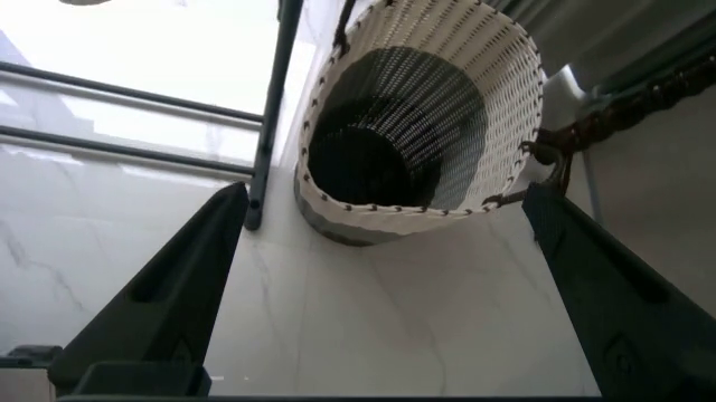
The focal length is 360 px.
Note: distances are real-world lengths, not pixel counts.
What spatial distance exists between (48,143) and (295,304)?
595 mm

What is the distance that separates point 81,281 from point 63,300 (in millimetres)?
42

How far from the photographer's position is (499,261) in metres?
0.980

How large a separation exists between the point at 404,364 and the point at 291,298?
0.997 ft

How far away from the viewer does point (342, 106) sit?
77.0cm

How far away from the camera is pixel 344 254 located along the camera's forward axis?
857mm

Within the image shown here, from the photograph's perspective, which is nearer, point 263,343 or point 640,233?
point 263,343

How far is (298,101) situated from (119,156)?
41.2cm

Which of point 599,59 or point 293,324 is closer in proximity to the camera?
point 293,324

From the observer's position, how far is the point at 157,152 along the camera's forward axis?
30.15 inches

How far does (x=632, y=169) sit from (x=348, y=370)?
0.969 metres

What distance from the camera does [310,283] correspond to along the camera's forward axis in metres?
0.818

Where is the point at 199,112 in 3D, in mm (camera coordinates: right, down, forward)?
(-353, -202, 819)

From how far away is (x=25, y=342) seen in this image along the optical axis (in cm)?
63.8

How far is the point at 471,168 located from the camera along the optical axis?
69.7 cm

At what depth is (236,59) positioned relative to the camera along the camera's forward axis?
876mm

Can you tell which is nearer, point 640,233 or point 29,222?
point 29,222

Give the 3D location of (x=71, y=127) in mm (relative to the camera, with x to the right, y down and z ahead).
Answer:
(-581, -150, 734)

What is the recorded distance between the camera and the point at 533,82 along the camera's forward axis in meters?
0.625

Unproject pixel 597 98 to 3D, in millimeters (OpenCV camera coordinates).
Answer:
(809, -345, 1212)

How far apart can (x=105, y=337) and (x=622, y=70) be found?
1.440 meters
